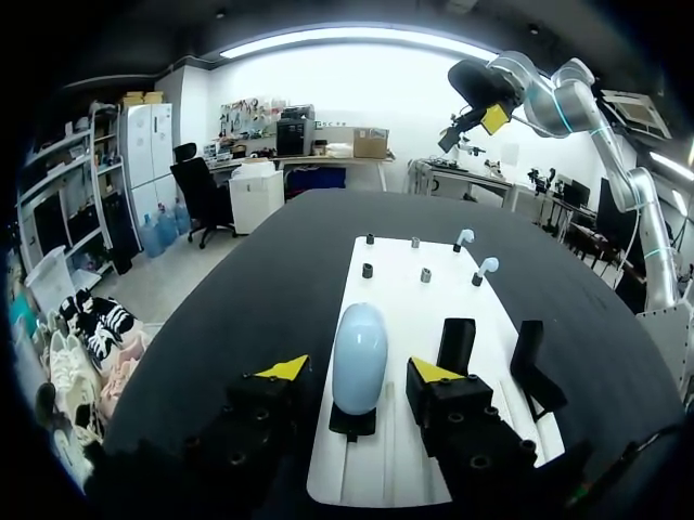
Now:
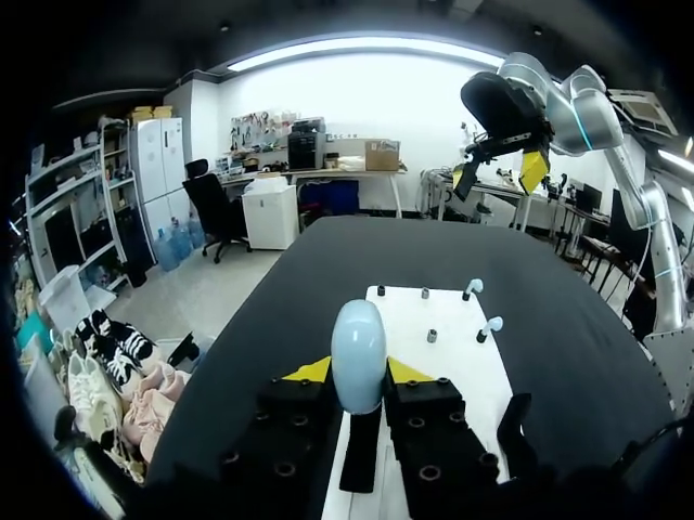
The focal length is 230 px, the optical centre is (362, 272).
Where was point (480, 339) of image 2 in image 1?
[476, 282]
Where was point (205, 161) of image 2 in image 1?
[193, 145]
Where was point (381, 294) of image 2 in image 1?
[369, 242]
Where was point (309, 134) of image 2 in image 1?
[298, 121]
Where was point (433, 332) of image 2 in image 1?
[426, 270]
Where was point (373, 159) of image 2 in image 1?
[361, 147]
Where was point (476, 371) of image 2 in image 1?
[475, 310]
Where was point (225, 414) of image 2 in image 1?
[195, 357]
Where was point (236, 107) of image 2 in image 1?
[227, 94]
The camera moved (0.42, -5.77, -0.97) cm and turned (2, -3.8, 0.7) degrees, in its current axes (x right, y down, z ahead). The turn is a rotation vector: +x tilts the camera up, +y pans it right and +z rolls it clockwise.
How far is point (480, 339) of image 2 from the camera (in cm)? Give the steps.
Same point in image 1: (476, 282)
Lens distortion: too large to triangulate
Depth by eye ≈ 22.4 cm
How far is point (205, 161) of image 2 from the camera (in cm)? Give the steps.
Same point in image 1: (193, 145)
Lens distortion: too large to triangulate
Depth by eye ≈ 151.9 cm
